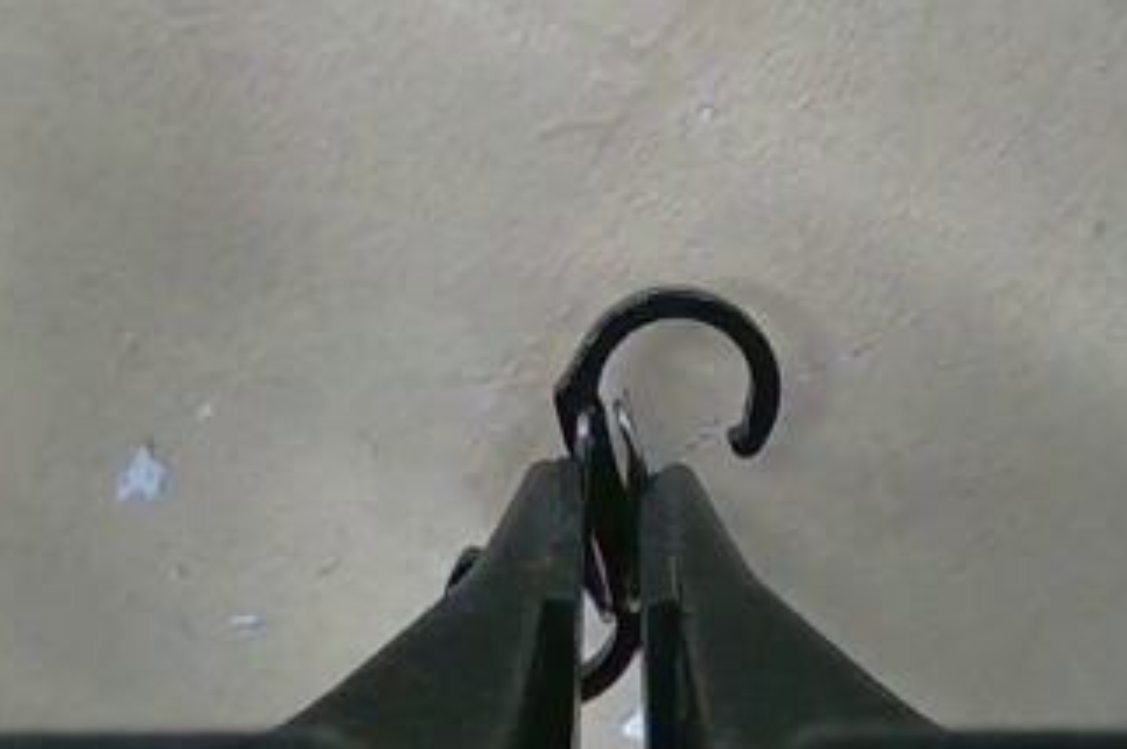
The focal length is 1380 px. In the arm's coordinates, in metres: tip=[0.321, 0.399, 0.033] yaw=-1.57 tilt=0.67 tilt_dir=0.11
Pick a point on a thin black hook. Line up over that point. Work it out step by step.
Thin black hook: pixel (673, 306)
Spot straight below the gripper: (627, 454)
Error right in the picture ≈ 0.005 m
Error up in the picture ≈ 0.017 m
Picture right, in the arm's axes = (cos(yaw), sin(yaw)) = (cos(-1.57), sin(-1.57)) = (0.001, -1.000)
Picture up, in the arm's axes = (-sin(yaw), cos(yaw)) = (1.000, 0.001)
Move = error right × picture right + error up × picture up = 0.005 × (0.001, -1.000) + 0.017 × (1.000, 0.001) = (0.017, -0.005) m
Target = tip + move = (0.321, 0.399) + (0.017, -0.005) = (0.338, 0.394) m
Distance to move = √(0.017² + (-0.005)²) = 0.018 m
Lined up before moving (within 0.02 m)? 0.018 < 0.02, so yes
